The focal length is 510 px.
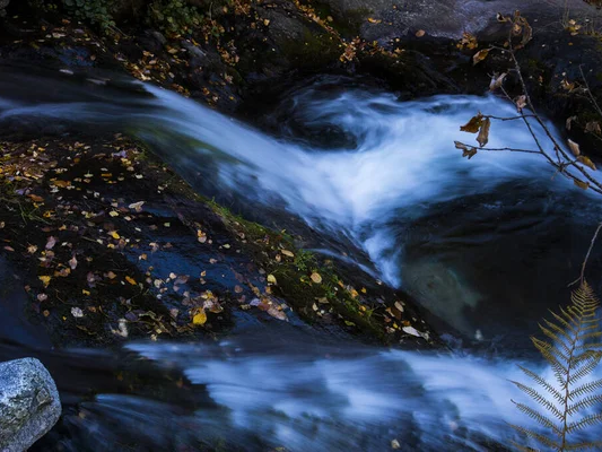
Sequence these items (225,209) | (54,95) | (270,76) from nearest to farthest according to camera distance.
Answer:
(225,209), (54,95), (270,76)

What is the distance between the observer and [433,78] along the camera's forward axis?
9.90m

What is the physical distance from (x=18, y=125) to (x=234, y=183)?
247 centimetres

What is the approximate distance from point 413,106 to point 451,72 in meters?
1.65

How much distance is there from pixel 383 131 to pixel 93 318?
6.20 metres

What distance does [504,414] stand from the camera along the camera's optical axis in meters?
4.23

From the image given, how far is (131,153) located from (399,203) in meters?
3.54

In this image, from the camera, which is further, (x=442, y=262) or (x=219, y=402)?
(x=442, y=262)

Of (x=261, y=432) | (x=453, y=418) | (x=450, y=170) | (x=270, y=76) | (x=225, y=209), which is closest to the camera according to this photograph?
(x=261, y=432)

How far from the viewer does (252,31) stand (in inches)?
366

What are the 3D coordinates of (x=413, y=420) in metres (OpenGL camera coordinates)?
(0.85, -1.46, -3.85)

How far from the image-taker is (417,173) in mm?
7639

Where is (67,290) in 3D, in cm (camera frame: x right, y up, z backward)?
(-169, -47, -370)

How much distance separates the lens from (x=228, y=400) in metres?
3.51

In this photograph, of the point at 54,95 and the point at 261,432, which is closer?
the point at 261,432

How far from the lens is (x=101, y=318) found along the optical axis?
3650 millimetres

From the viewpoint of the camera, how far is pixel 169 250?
14.0 feet

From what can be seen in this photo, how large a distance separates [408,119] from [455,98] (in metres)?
1.25

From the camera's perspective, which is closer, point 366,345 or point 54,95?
point 366,345

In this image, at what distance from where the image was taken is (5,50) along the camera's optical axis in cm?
659

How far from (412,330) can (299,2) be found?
8.46 metres

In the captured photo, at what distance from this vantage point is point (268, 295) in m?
4.20

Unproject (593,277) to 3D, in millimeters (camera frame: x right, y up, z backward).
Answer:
(3473, -610, -6117)
